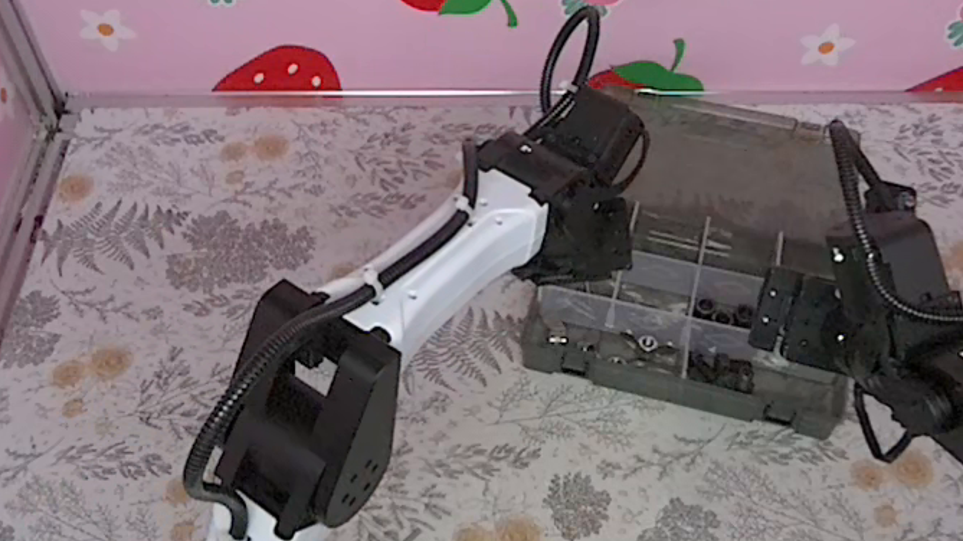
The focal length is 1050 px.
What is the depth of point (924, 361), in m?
0.620
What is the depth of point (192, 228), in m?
1.117
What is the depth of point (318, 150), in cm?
118.9
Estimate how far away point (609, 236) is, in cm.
90.9
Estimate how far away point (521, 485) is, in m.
0.935
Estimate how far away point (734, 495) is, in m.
0.928
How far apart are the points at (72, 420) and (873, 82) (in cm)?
96.7
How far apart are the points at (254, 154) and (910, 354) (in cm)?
76.6
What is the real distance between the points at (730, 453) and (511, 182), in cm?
38.7
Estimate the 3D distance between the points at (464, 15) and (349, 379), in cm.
67.8
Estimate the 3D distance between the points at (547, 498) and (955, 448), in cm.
40.4
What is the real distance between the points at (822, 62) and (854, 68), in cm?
4.1
